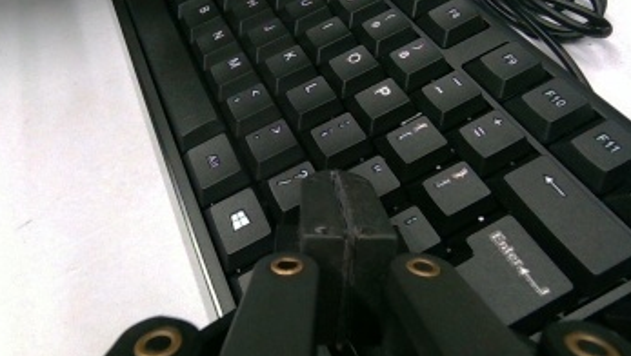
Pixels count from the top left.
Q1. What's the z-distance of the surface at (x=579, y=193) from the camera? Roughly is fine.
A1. 0.10 metres.

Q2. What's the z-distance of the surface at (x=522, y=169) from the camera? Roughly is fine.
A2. 0.11 metres.

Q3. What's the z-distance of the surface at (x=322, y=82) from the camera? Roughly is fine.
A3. 0.14 metres.

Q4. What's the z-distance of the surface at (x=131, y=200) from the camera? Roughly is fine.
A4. 0.14 metres.

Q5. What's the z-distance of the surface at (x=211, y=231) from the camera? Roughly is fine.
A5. 0.12 metres.

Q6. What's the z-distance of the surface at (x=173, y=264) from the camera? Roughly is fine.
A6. 0.13 metres.

